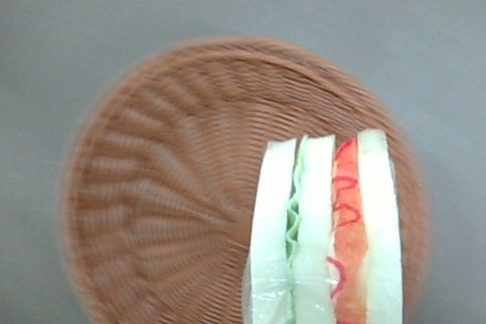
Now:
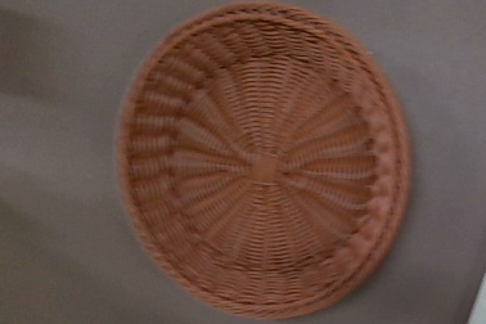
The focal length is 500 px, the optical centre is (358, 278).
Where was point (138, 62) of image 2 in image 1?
[117, 61]
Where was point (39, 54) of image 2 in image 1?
out of view
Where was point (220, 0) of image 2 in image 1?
[239, 22]
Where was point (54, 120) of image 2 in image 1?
out of view
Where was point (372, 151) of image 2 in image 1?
hidden
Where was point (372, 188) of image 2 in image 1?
hidden
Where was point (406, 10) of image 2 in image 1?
[448, 100]
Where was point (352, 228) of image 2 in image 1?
hidden
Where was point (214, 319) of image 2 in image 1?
out of view
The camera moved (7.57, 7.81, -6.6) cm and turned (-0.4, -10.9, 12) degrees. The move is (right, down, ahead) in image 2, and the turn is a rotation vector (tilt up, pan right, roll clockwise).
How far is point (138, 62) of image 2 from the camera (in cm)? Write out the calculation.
Same point in image 1: (117, 61)
Lens distortion: small
With the camera's turn undone = (117, 61) rotated by (0.4, 10.9, -12) degrees = (188, 115)
Shift in y = 115 - 62 = 53 px
Pixels from centre = 115 - 278 = -163 px
Depth = (focal length * move down - pixels from centre * move ahead) / shift = (500 * 7.81 - (-163) * (-6.6)) / 53 = (3905 - 1075.8) / 53 = 2829.2 / 53 = 53.4 cm
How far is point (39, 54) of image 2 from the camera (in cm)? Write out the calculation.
Same point in image 1: out of view, so can't triangulate
Depth by eye ≈ 54.3 cm
